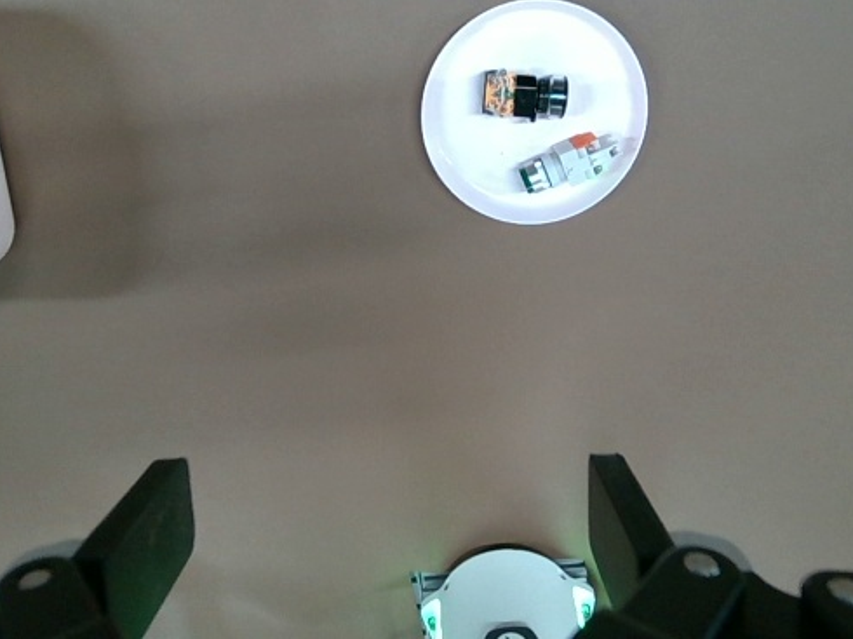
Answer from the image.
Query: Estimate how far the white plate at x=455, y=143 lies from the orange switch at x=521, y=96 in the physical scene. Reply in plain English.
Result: 7.1 cm
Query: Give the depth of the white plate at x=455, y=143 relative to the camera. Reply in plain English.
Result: About 56.7 cm.
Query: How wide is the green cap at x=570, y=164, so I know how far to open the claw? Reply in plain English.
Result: About 3.9 cm.
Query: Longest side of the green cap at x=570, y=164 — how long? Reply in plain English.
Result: I'd guess 8.6 cm.
